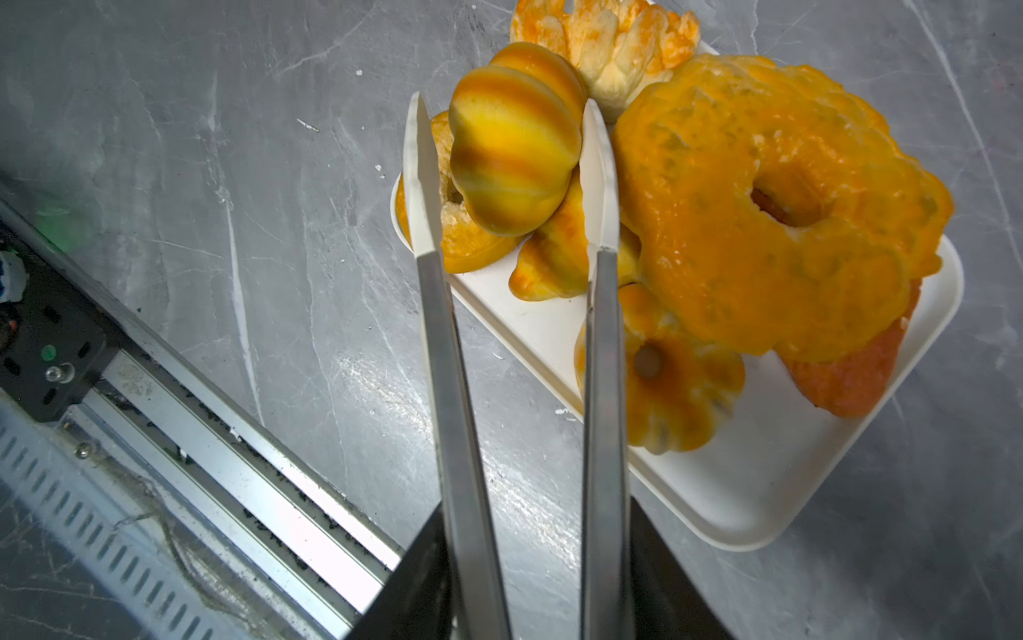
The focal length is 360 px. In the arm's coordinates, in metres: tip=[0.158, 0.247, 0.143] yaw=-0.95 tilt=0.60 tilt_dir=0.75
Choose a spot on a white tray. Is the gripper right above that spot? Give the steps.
White tray: pixel (737, 487)
Going straight down, the gripper lands at: (530, 514)
Offset right in the picture ≈ 0.112 m
Offset up in the picture ≈ -0.034 m (measured in the arm's xy plane; from this camera angle, the point appears above the landing spot)
Picture right, in the arm's axes = (cos(yaw), sin(yaw)) = (cos(-0.95), sin(-0.95)) = (0.582, -0.813)
Picture up, in the arm's axes = (-sin(yaw), cos(yaw)) = (0.813, 0.582)
Move = offset right · picture right + offset up · picture up = 0.112 · (0.582, -0.813) + (-0.034) · (0.813, 0.582) = (0.038, -0.111) m
Target = tip + move = (0.158, 0.247) + (0.038, -0.111) = (0.196, 0.136) m
Distance to move = √(0.038² + (-0.111)²) = 0.117 m
Lined up (within 0.02 m)? 0.117 ≥ 0.02, so no
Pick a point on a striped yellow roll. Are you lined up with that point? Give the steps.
Striped yellow roll: pixel (520, 98)
Going straight down, the gripper lands at: (530, 514)
Offset right in the picture ≈ -0.006 m
Offset up in the picture ≈ 0.134 m
Picture right, in the arm's axes = (cos(yaw), sin(yaw)) = (cos(-0.95), sin(-0.95)) = (0.582, -0.813)
Picture up, in the arm's axes = (-sin(yaw), cos(yaw)) = (0.813, 0.582)
Move = offset right · picture right + offset up · picture up = -0.006 · (0.582, -0.813) + 0.134 · (0.813, 0.582) = (0.105, 0.083) m
Target = tip + move = (0.158, 0.247) + (0.105, 0.083) = (0.263, 0.330) m
Distance to move = √(0.105² + 0.083²) = 0.134 m
Lined up (within 0.02 m)? 0.134 ≥ 0.02, so no
